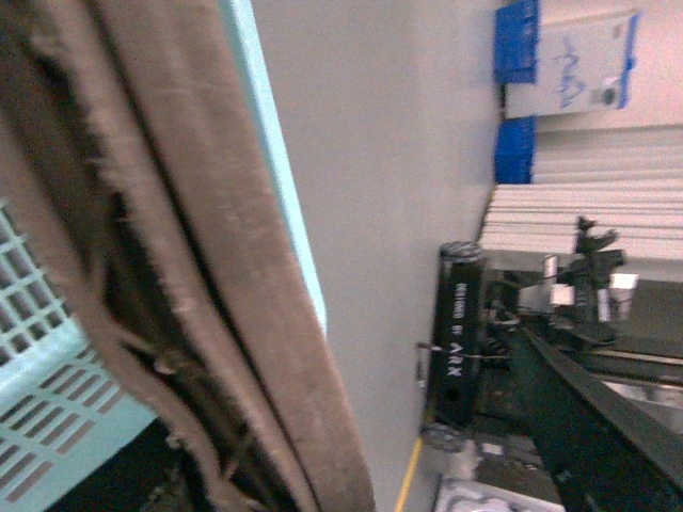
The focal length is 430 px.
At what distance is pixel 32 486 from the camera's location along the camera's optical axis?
0.25 m

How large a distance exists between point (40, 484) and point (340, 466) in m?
0.26

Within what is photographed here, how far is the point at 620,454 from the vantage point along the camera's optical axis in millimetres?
66

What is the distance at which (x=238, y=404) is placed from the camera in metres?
0.08

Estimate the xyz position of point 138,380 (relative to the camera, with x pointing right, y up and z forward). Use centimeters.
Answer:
(-3.6, -2.1, 7.5)

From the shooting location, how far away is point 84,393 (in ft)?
0.99

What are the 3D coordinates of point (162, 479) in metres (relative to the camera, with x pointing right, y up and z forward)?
(-0.030, -0.037, 0.071)

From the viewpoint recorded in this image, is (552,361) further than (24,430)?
No

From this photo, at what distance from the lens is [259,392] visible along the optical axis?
0.08m

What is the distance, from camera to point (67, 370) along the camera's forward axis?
321 millimetres

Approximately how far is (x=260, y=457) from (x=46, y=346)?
322 mm

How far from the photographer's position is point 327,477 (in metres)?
0.08

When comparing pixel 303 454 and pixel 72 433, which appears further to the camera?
pixel 72 433

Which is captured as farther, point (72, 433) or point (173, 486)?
point (72, 433)

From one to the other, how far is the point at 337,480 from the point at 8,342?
0.32 meters

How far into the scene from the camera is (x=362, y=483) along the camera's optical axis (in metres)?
0.09

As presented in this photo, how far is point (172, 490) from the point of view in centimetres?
7.2

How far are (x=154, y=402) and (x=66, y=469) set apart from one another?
0.24 meters

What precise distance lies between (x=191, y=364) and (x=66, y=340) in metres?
0.32

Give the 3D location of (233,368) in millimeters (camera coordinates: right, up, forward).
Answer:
(-19, -19, 76)

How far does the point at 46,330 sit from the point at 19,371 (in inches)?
1.30
